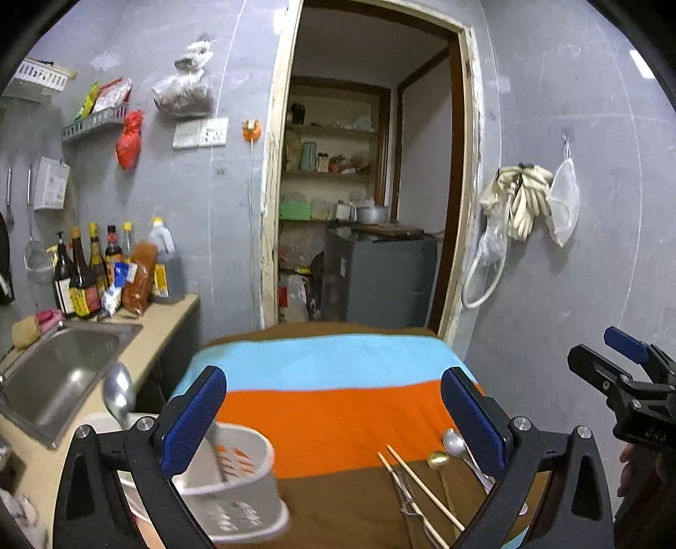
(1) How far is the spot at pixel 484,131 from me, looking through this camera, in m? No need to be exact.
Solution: 0.73 m
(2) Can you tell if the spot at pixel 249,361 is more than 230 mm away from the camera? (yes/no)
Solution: yes
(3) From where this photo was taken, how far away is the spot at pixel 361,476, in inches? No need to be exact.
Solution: 10 in
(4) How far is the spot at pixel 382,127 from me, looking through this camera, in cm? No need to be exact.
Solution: 174 cm
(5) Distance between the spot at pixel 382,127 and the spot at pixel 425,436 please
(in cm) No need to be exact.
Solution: 212 cm
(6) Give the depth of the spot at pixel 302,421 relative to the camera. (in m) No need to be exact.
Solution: 0.33 m
